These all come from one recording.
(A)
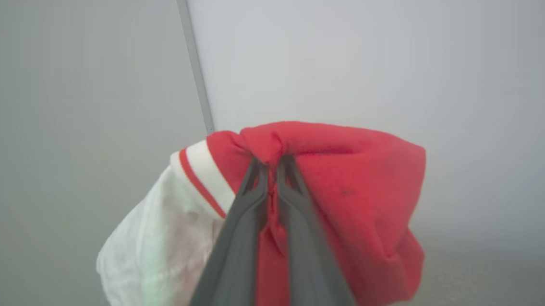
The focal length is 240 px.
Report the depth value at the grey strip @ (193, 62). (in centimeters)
62.3
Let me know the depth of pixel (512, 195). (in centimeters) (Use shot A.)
44.6
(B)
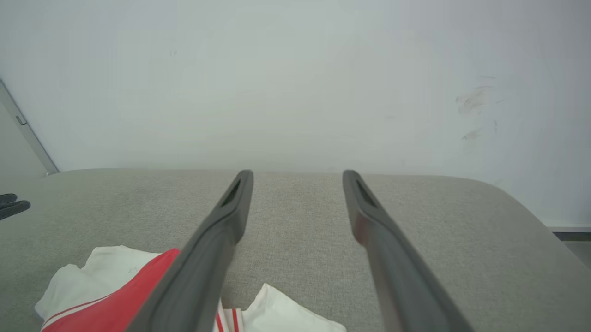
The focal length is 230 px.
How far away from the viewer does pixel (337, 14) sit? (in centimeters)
48.6
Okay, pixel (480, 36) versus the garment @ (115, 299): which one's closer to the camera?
garment @ (115, 299)
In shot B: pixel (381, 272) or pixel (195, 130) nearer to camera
pixel (381, 272)
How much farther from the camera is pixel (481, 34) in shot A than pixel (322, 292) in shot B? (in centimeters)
12.2
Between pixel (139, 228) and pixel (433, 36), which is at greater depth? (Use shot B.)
pixel (433, 36)
